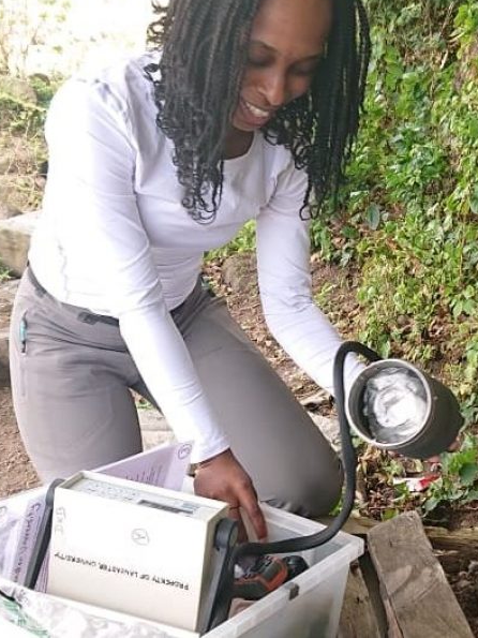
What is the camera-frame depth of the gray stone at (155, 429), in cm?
357.8
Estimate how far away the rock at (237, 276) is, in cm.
538.3
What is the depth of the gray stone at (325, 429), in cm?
324.0
